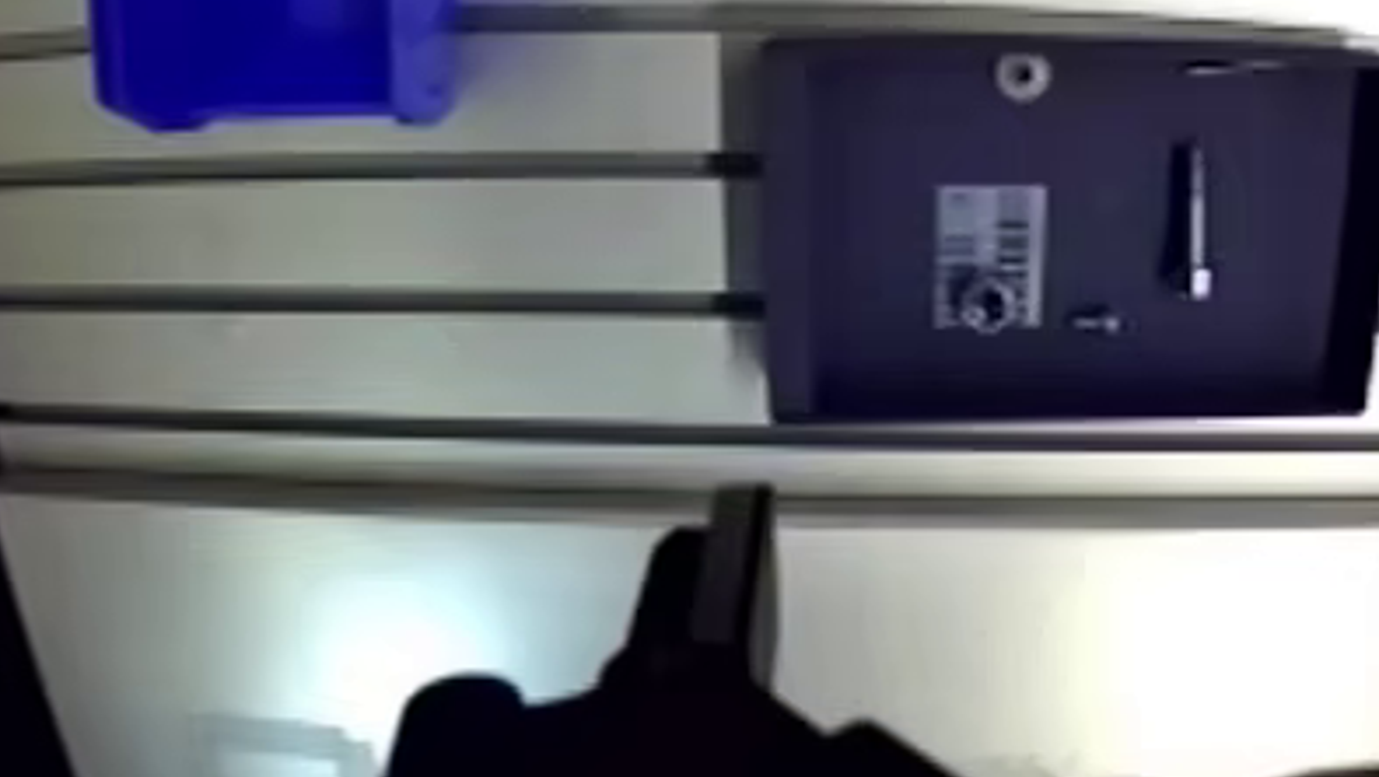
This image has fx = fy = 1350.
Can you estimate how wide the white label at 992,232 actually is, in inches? Around 1.4 inches across.
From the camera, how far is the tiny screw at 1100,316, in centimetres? About 45.8 centimetres.
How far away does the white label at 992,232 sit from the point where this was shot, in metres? Looks like 0.449 metres.
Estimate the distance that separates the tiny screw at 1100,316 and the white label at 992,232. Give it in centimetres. About 4.8 centimetres, straight-line.
